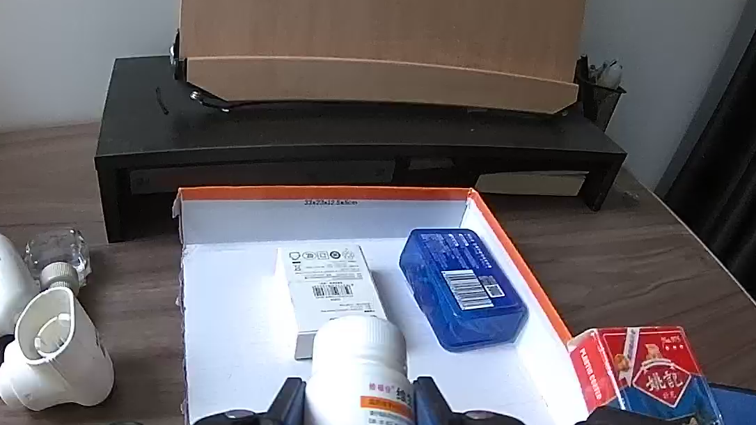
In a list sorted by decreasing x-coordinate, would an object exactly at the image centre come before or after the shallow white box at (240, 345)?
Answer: Before.
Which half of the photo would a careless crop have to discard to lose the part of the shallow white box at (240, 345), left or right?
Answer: Left.
